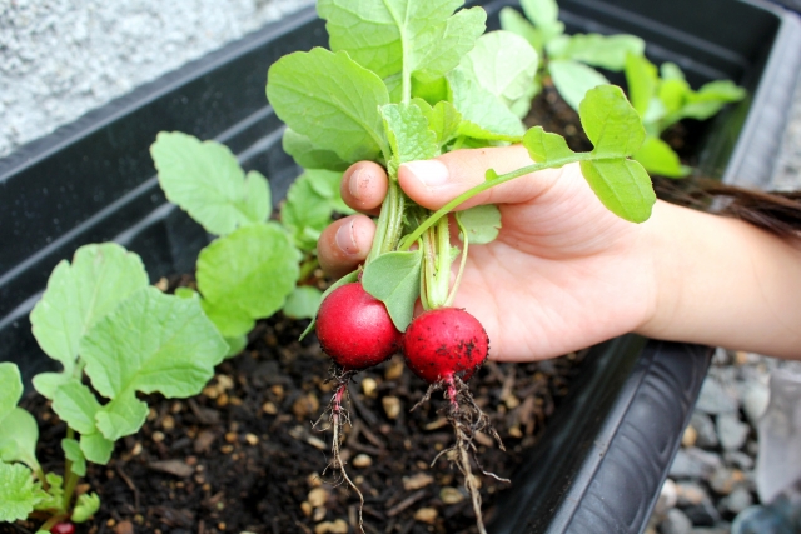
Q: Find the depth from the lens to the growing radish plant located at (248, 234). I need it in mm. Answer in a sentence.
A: It's 381 millimetres away.
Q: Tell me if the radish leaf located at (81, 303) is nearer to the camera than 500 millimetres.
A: yes
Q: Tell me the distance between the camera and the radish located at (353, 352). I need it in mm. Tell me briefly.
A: Estimated at 301 millimetres.
